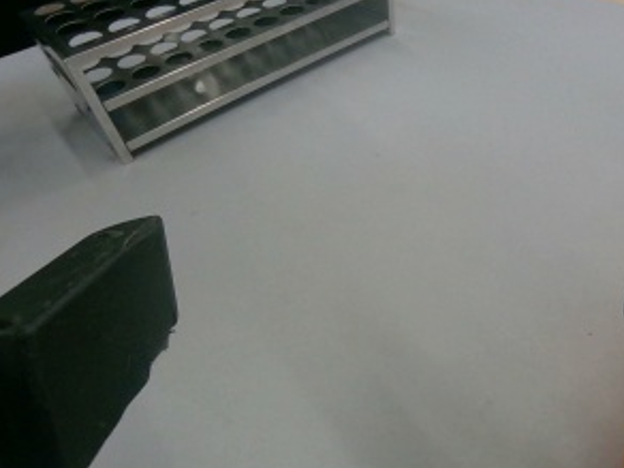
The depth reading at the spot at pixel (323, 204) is 10.3 inches.
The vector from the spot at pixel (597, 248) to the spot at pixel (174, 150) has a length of 10.3 inches.
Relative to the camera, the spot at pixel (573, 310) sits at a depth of 7.4 inches.
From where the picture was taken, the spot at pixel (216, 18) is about 13.7 inches away.
